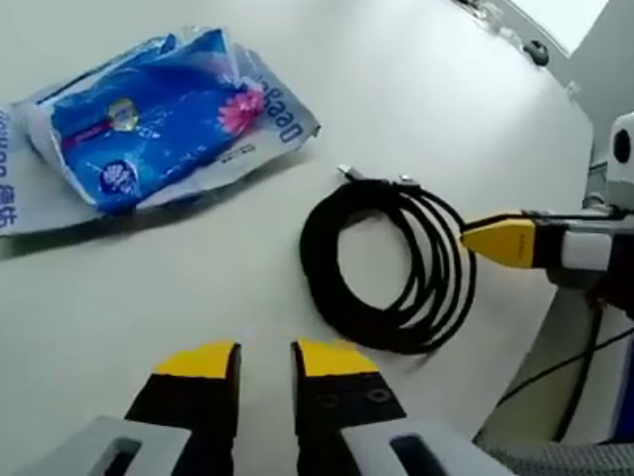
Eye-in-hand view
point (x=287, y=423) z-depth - 139 millimetres
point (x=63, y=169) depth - 121 millimetres
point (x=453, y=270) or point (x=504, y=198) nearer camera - Point (x=453, y=270)
